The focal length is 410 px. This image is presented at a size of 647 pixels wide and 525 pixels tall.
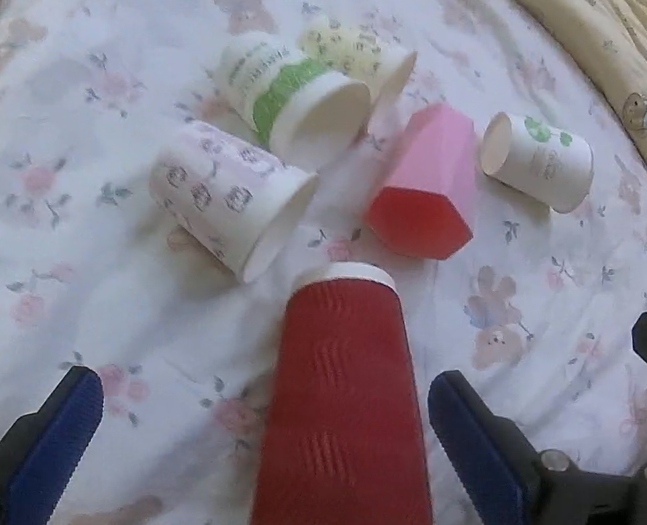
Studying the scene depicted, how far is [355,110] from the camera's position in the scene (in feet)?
0.788

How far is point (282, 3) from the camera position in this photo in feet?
1.032

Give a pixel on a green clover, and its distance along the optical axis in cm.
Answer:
[541,160], 27.7 cm

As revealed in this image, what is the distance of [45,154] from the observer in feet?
0.691

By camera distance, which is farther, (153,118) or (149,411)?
(153,118)

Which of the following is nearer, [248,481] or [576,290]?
[248,481]

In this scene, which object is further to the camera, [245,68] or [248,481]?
[245,68]

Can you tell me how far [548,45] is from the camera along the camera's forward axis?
39.5 cm

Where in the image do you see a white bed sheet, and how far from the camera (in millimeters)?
(141, 29), 260 millimeters

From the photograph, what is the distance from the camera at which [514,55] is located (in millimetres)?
375

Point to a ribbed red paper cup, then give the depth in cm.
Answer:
(343, 418), 16.0 cm

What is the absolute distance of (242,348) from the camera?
22.2cm

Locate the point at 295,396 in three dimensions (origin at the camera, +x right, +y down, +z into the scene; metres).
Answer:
(-0.011, 0.058, 0.172)

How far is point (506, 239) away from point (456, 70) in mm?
170

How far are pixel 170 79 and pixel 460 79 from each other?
0.259 metres

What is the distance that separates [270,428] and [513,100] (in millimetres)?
371

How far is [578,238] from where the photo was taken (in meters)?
0.328

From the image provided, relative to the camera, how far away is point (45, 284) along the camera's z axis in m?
0.191

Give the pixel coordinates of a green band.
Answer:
[282,93]

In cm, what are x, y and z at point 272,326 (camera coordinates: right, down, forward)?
(-2.8, 3.6, 23.3)

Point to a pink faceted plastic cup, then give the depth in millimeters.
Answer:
(427, 184), 224 millimeters

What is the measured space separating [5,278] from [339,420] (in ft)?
0.632
